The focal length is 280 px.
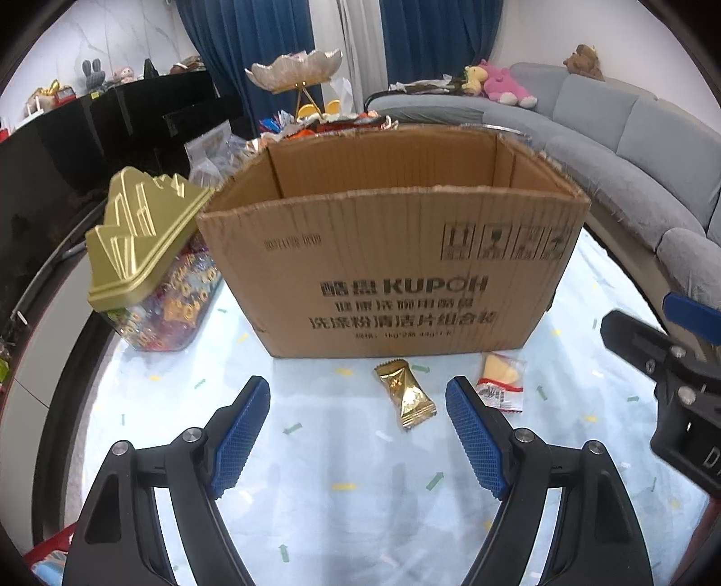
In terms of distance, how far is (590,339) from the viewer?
8.22 inches

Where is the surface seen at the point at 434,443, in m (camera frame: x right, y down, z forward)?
(0.056, 0.100, 0.179)

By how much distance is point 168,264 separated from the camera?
23.1 centimetres

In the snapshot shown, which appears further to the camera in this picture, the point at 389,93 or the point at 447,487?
the point at 389,93

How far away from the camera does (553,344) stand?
216mm

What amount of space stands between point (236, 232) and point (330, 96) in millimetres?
2455

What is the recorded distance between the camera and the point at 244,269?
0.526ft

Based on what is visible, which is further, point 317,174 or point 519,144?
point 317,174

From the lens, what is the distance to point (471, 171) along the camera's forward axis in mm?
237

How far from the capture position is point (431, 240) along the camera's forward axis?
13.8cm

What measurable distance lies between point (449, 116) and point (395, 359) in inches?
71.60

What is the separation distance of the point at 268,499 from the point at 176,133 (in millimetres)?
1768

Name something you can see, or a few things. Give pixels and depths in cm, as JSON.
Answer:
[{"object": "round table", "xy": [316, 496], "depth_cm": 16.1}, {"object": "gold-wrapped candy", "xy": [406, 397], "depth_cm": 19.8}, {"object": "open cardboard box", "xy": [392, 271], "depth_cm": 15.6}]

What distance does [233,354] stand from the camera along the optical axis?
10.01 inches

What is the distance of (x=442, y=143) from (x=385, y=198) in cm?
15.7

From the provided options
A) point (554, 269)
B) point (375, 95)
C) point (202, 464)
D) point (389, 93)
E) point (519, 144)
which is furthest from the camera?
point (375, 95)

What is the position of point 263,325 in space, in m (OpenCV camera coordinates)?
(-0.072, 0.015, 0.204)

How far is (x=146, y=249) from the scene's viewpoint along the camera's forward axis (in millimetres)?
213
